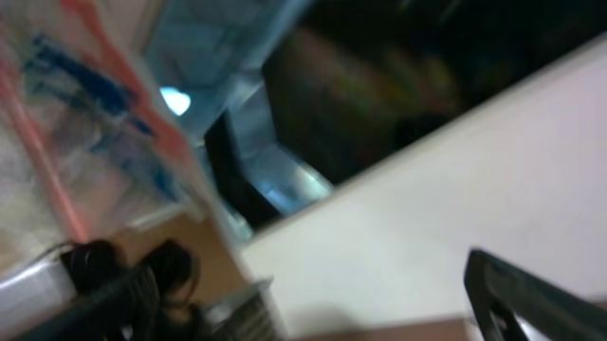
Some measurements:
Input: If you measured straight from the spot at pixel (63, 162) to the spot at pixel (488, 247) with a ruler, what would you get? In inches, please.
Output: Roughly 45.4in in a straight line.
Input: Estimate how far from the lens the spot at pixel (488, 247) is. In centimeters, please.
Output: About 59.1cm from the camera.
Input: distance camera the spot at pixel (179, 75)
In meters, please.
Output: 1.217m from the camera.
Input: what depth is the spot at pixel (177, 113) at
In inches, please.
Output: Looks like 49.5in.
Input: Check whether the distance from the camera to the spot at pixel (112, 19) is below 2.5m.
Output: Yes.
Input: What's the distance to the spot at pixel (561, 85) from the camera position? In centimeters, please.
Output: The camera is 47.0cm from the spot at pixel (561, 85).
